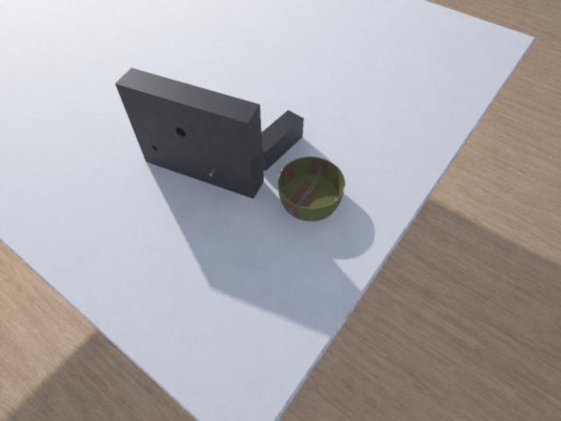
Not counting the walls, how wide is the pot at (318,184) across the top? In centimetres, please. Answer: 10 centimetres
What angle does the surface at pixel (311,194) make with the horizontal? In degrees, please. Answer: 0°
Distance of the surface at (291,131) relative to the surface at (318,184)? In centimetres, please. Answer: 10 centimetres
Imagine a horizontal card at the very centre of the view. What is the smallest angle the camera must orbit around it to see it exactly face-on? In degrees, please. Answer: 35°
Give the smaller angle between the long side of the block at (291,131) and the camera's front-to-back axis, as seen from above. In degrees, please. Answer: 39°
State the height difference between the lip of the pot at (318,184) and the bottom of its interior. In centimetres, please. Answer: 4 centimetres
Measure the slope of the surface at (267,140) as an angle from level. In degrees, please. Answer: 0°
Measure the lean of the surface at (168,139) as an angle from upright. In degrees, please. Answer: 0°
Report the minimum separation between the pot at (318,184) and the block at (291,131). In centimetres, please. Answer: 4 centimetres
